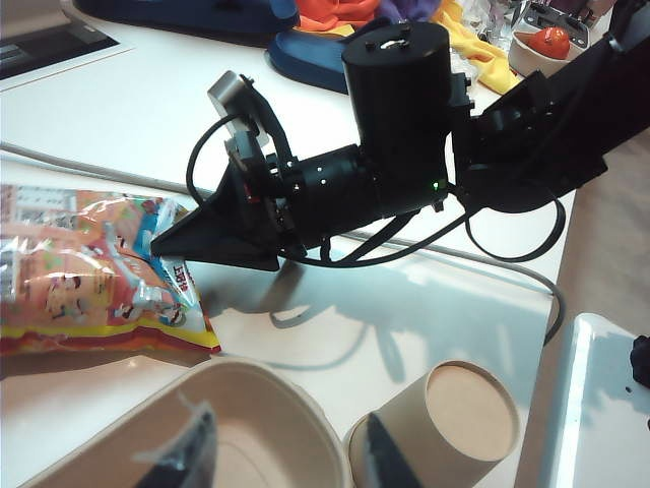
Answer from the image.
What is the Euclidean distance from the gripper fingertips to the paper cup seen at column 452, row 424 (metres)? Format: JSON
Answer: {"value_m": 0.159}
